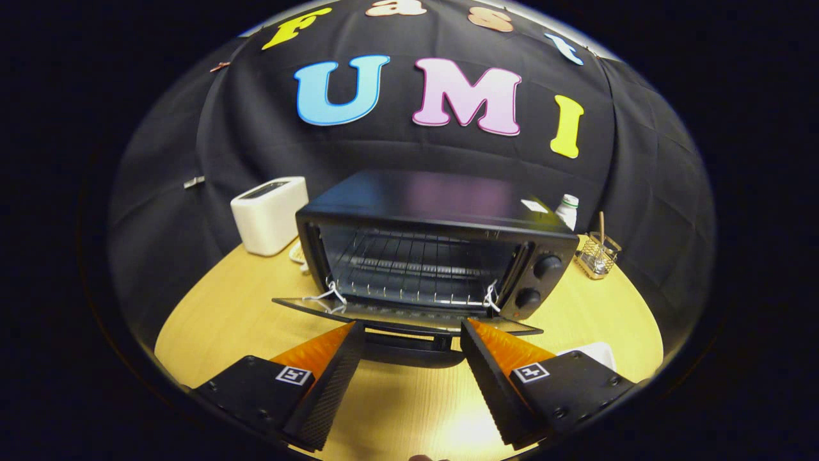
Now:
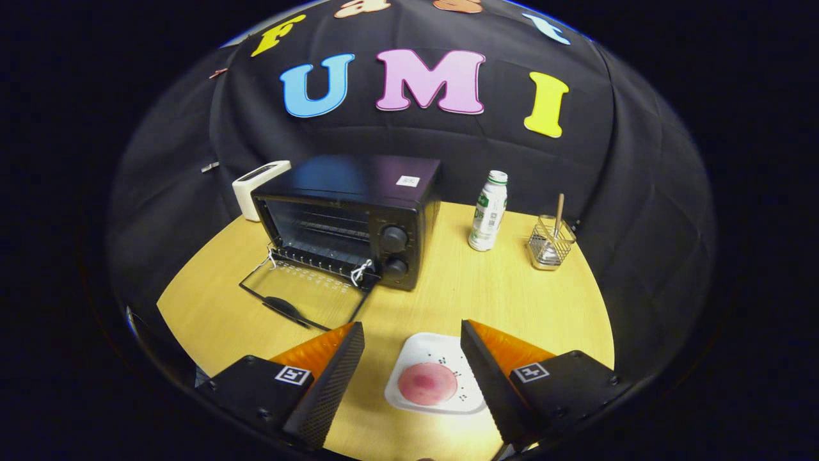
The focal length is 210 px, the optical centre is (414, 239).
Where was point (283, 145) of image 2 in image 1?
[290, 159]
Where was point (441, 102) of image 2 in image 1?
[481, 121]
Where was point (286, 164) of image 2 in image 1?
[302, 181]
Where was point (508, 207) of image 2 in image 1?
hidden
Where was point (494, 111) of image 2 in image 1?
[525, 132]
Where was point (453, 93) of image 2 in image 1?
[492, 112]
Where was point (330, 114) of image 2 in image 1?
[355, 123]
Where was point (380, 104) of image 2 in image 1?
[417, 117]
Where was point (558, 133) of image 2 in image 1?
[575, 154]
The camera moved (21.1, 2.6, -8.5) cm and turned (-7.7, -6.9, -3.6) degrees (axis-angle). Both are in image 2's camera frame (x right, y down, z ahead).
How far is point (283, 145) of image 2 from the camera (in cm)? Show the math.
In image 1: (290, 159)
Lens distortion: too large to triangulate
Depth by eye ≈ 66.2 cm
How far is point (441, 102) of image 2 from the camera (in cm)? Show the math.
In image 1: (481, 121)
Lens distortion: too large to triangulate
Depth by eye ≈ 54.6 cm
